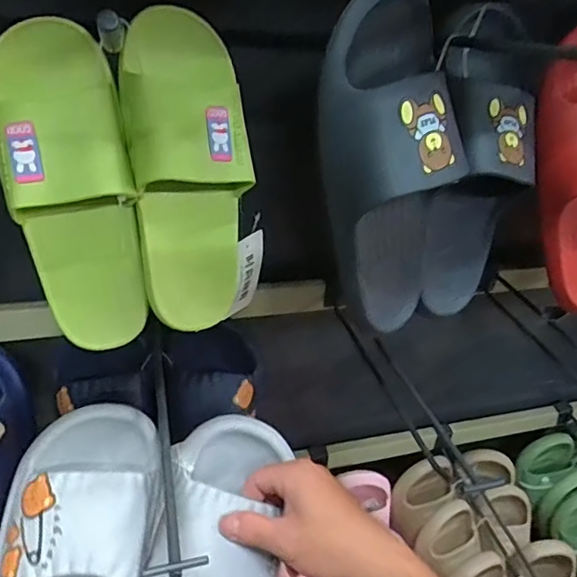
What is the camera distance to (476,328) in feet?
3.565

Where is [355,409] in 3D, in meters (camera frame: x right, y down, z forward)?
(0.128, 0.228, 1.007)

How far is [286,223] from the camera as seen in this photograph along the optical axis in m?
0.628

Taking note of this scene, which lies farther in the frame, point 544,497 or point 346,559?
point 544,497

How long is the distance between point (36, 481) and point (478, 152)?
0.446 metres

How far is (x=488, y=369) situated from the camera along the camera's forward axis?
112.7cm

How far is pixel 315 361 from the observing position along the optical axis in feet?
3.264

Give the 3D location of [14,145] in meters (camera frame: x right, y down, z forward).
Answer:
(-0.177, -0.093, 0.346)

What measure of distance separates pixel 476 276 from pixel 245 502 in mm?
308

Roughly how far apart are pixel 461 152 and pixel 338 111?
0.347 ft

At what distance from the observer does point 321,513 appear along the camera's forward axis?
404 mm

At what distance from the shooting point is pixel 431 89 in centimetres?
38.5

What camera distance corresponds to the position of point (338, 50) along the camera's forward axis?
14.41 inches

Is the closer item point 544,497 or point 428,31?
point 428,31

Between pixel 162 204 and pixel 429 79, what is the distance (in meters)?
0.220

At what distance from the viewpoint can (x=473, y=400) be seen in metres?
1.207

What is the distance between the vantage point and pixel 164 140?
366 millimetres

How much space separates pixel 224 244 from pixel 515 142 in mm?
258

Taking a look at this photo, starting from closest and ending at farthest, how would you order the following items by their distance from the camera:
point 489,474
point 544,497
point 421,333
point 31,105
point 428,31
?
point 31,105
point 428,31
point 489,474
point 544,497
point 421,333

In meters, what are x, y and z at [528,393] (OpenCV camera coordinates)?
(0.494, 0.215, 1.080)

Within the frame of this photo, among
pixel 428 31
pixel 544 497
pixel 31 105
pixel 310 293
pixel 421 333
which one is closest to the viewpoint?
pixel 31 105

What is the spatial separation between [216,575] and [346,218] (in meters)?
0.292

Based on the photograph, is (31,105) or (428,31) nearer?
(31,105)
